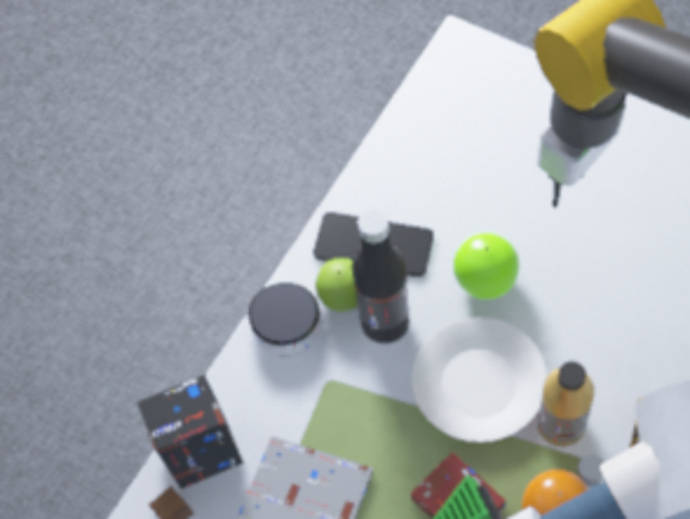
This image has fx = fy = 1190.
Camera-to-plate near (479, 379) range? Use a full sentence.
The range from the camera to the plate near (479, 379) is 1.39 meters.
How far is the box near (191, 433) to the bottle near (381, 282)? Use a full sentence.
The direct distance between the box near (191, 433) and the bottle near (381, 282) works out to 0.26 meters.
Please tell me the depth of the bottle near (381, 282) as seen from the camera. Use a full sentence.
From the viewpoint of this photo, the bottle near (381, 282) is 1.30 meters away.
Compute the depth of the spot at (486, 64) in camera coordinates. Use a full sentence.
The z-distance from the camera to the spot at (486, 64) is 1.62 meters.
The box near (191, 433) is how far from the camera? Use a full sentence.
Along the camera's viewing axis, the box near (191, 433) is 1.26 meters out.
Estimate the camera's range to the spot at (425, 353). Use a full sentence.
Looking through the camera, the spot at (425, 353) is about 1.40 meters away.
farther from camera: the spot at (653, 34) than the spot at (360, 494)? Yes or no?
No
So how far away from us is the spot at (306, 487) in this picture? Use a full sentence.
The spot at (306, 487) sits 1.33 meters from the camera.
